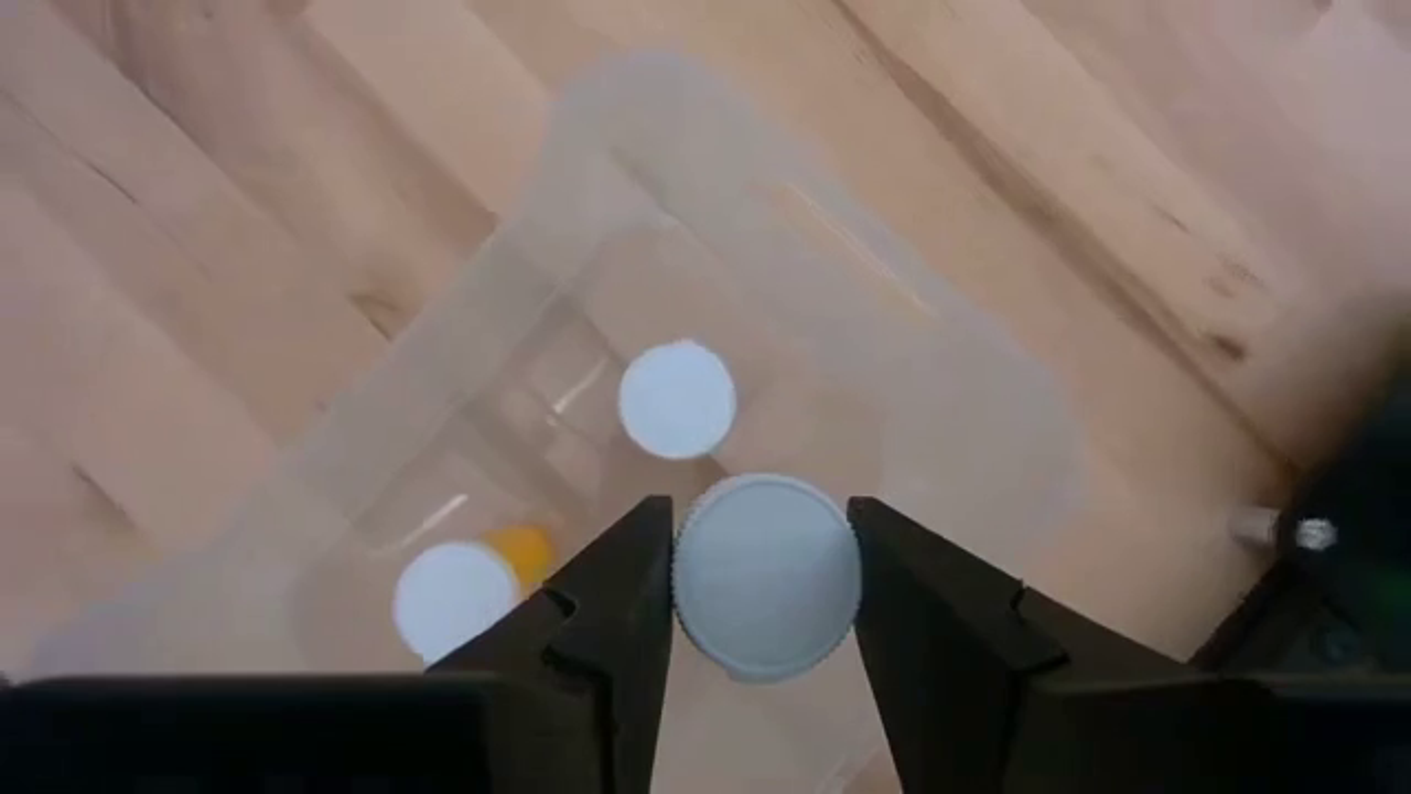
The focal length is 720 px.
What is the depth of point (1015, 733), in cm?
6.0
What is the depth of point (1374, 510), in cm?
22.3
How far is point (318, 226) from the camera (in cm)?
22.4
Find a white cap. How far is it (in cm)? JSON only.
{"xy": [766, 565], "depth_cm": 9.7}
